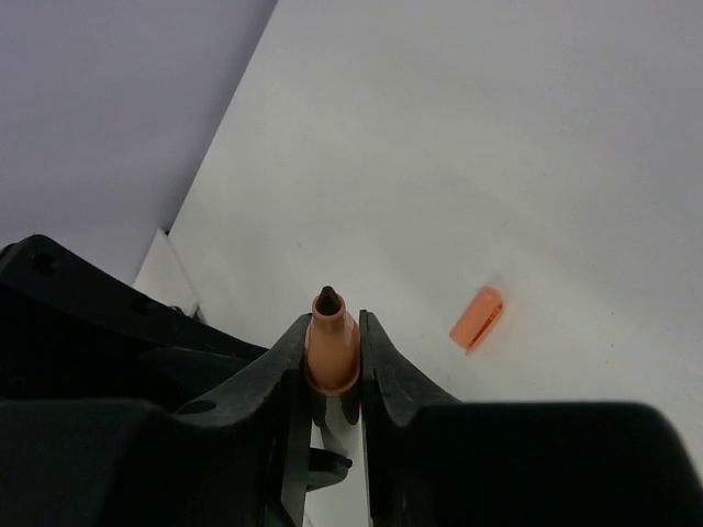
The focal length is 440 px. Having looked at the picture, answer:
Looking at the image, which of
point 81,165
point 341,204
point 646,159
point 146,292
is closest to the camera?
point 646,159

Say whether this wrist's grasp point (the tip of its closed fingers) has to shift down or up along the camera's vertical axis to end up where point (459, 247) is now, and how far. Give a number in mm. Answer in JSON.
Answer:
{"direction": "up", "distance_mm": 33}

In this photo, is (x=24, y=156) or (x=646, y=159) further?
(x=24, y=156)

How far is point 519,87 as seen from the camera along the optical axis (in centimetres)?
29.3

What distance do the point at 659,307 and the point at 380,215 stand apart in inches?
7.93

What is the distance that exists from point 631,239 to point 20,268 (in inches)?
10.92

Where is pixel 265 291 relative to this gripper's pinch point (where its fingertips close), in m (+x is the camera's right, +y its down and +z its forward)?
(-0.085, 0.006, 0.295)

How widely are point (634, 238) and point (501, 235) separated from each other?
7.6 cm

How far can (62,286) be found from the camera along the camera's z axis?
0.485 feet

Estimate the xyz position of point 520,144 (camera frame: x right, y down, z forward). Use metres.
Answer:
(0.110, -0.081, 0.286)

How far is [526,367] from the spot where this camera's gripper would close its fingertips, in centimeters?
16.2

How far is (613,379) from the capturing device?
23.0cm

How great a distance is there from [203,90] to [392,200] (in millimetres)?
361

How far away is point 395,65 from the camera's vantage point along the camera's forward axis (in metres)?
0.372

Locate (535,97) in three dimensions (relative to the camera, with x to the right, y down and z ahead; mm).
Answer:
(120, -112, 284)

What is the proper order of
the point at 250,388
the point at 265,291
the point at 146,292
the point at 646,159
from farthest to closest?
the point at 146,292, the point at 265,291, the point at 646,159, the point at 250,388

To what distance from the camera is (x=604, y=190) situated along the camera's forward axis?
248 millimetres

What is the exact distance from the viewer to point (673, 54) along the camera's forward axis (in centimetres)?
23.5

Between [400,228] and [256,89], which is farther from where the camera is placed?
[256,89]

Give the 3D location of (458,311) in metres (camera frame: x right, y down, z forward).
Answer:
(0.072, 0.030, 0.296)

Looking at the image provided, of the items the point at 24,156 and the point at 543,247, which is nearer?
the point at 543,247

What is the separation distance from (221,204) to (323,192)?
17.9 cm

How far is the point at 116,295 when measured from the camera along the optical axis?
158mm

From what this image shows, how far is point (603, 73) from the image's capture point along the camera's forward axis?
25.8 centimetres

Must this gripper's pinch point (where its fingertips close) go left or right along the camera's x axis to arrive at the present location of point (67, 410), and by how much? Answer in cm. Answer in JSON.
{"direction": "left", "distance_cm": 1.8}

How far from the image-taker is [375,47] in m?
0.394

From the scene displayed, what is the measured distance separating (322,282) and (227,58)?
14.10 inches
